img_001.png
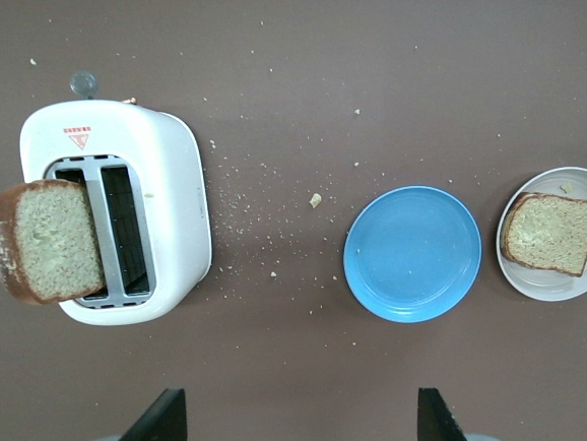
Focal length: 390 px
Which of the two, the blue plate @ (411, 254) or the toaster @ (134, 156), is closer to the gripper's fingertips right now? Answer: the toaster
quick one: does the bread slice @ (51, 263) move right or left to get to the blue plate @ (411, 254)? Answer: right
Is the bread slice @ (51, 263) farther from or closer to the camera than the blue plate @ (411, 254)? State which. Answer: closer
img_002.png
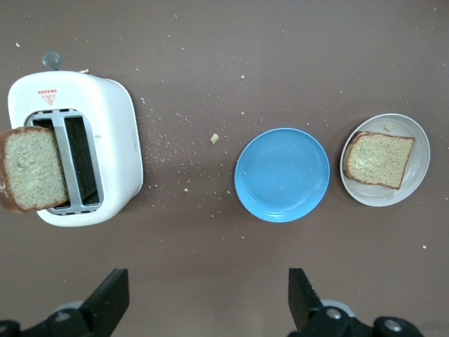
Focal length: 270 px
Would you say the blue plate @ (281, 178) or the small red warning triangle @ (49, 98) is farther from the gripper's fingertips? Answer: the blue plate
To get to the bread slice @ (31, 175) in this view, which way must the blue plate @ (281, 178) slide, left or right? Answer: left
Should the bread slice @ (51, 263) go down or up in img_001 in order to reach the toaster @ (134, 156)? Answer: up
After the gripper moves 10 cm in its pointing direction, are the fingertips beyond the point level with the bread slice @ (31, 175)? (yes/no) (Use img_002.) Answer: no
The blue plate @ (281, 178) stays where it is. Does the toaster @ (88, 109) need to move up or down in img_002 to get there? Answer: down
